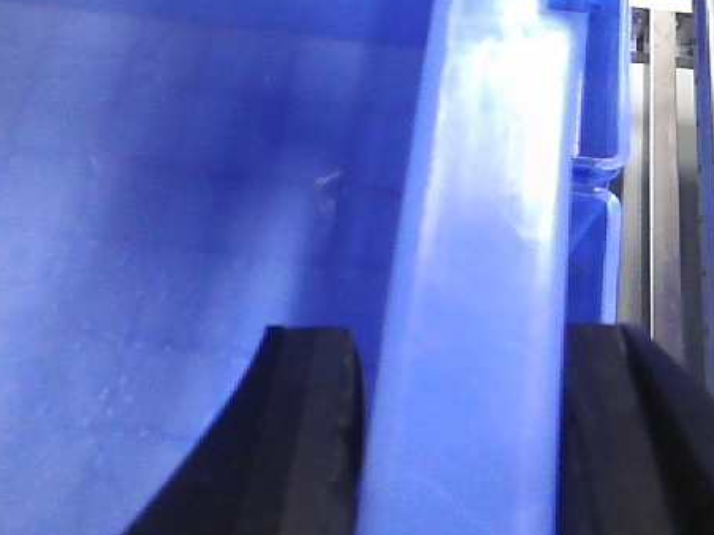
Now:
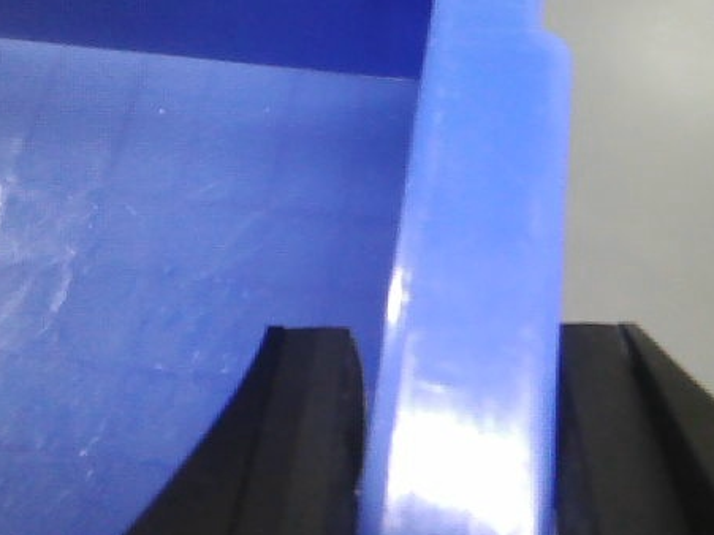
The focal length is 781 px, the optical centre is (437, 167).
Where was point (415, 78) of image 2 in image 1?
[423, 50]
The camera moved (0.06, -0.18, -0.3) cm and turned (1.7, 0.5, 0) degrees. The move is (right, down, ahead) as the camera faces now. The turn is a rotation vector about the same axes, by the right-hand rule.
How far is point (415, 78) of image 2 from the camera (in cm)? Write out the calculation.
Same point in image 1: (423, 50)
Lens distortion: small
With the camera's turn undone = (423, 50) rotated by (-1.7, -0.5, 0) degrees = (416, 74)
Disparity in y = 74 - 78 = -4 px, too small to triangulate
Estimated depth ≈ 34.9 cm
